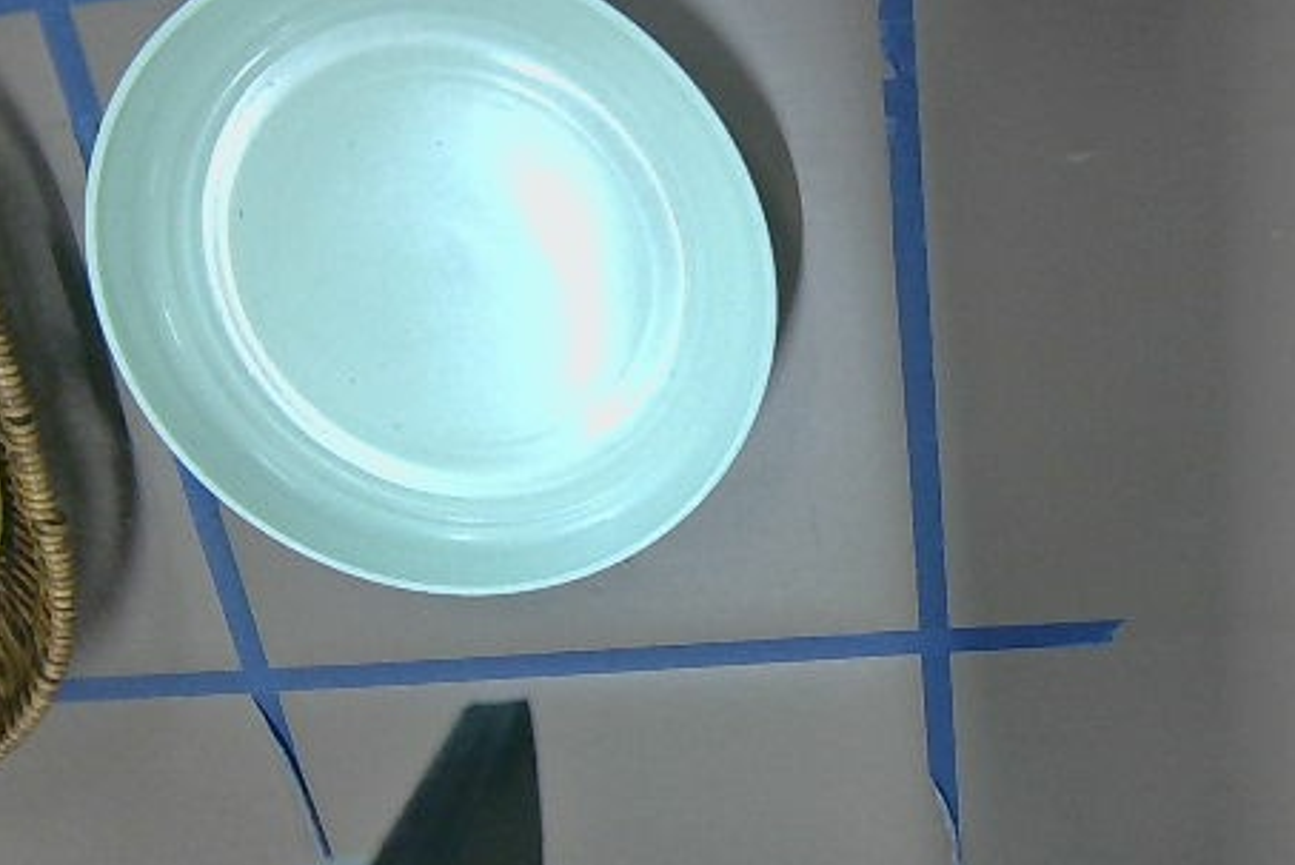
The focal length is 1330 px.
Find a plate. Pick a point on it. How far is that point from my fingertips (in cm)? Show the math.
Where the fingertips would meet: at (934, 728), depth ≈ 15.9 cm
Plate: at (432, 249), depth ≈ 39.2 cm
Ahead = object depth - fingertip depth = 39.2 - 15.9 = 23.3 cm
Right of the fingertips ≈ -13.1 cm
Down from the fingertips ≈ -8.4 cm
Distance = sqrt(ahead^2 + right^2 + down^2) = sqrt(23.3^2 + (-13.1)^2 + (-8.4)^2) = 28.0 cm
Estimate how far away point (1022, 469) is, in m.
0.423
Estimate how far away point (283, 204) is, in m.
0.387
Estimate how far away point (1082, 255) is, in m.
0.394
